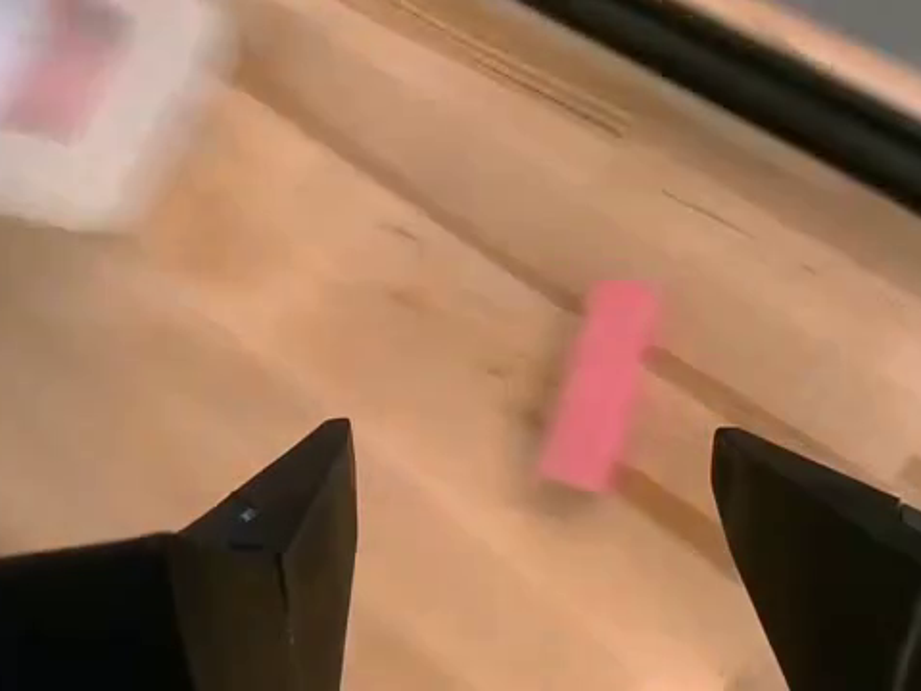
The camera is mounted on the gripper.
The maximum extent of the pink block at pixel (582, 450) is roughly 3.0 inches.
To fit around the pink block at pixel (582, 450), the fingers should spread 1.0 inches.
